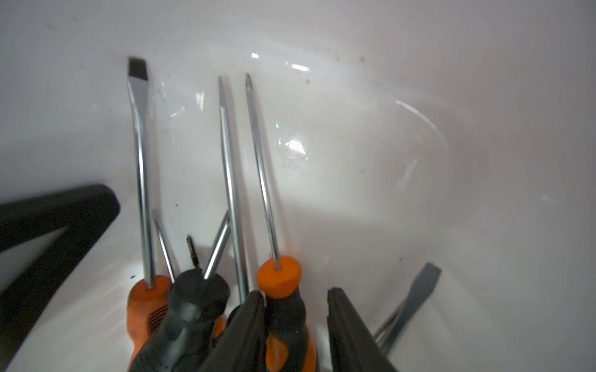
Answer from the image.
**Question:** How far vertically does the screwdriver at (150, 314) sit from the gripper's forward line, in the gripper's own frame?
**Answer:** Down: 0.015 m.

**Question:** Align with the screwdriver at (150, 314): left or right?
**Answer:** Left.

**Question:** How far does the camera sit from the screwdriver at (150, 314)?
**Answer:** About 0.106 m.

